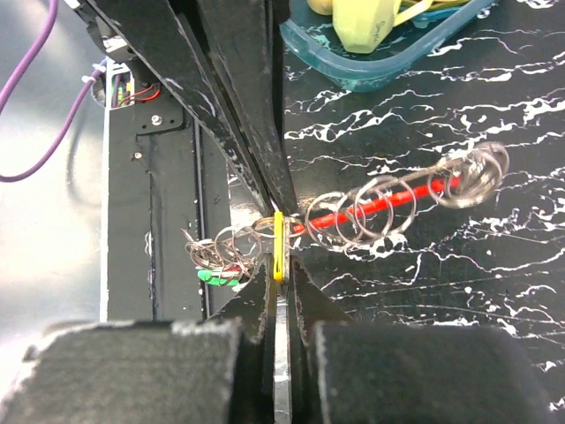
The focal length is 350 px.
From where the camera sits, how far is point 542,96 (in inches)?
16.61

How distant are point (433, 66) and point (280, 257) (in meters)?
0.45

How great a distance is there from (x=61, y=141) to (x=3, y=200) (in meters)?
0.11

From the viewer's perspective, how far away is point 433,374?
0.102 ft

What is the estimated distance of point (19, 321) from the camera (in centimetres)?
42.8

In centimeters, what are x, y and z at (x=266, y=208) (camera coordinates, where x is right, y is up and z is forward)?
(-0.8, 0.3, 13.2)

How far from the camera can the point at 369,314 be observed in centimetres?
38.3

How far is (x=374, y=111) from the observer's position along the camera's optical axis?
444 mm

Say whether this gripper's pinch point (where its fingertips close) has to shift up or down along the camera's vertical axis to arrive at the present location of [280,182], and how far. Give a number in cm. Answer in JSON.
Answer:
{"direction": "up", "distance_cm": 3.1}

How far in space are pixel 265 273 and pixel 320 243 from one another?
0.960 feet

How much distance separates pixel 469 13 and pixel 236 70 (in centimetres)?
38.7

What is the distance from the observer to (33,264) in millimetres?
446

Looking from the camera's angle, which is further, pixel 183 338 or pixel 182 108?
pixel 182 108

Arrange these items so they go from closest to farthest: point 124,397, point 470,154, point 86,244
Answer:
point 124,397 < point 470,154 < point 86,244

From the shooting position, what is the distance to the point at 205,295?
413 mm

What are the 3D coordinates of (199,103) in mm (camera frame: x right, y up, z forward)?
(-26, 34, 105)

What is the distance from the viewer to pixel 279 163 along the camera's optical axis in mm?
120

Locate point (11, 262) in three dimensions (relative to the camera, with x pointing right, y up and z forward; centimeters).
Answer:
(-36.1, -6.2, 45.0)

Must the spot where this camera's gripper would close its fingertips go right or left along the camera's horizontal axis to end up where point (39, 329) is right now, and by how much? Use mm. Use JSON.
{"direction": "left", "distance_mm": 23}

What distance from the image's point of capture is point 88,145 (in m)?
0.48

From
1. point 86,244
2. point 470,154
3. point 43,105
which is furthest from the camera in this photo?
point 43,105

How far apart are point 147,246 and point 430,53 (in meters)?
0.44

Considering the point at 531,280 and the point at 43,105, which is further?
the point at 43,105

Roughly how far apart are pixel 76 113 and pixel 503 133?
0.58 m

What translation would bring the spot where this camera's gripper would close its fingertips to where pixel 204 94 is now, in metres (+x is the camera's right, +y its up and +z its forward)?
(-0.023, 0.056, -0.046)

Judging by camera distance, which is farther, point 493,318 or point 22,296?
point 22,296

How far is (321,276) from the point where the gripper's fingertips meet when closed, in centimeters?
25.9
